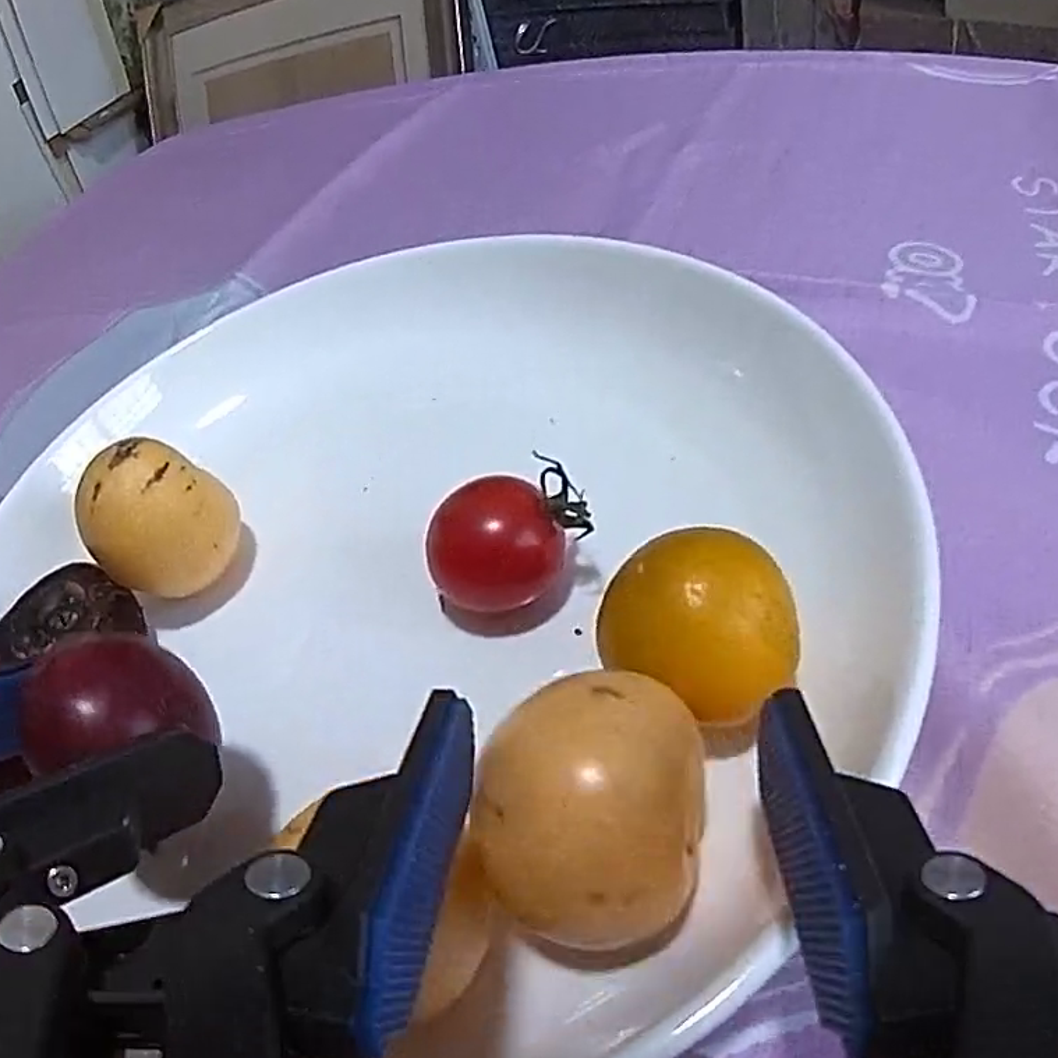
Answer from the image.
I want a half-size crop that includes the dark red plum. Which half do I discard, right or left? Right
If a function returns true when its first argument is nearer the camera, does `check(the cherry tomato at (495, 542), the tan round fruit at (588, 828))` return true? No
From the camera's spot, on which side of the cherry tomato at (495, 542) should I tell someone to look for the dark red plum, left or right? Left
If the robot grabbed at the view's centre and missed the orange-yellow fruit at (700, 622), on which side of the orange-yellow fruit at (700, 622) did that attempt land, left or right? Left
